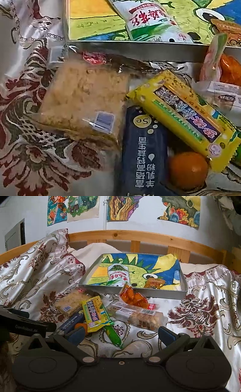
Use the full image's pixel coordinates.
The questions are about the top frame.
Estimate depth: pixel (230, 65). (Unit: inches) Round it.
12 inches

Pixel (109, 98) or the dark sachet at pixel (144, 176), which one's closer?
the dark sachet at pixel (144, 176)

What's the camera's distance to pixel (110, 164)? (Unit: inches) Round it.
8 inches

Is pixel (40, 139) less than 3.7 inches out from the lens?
no

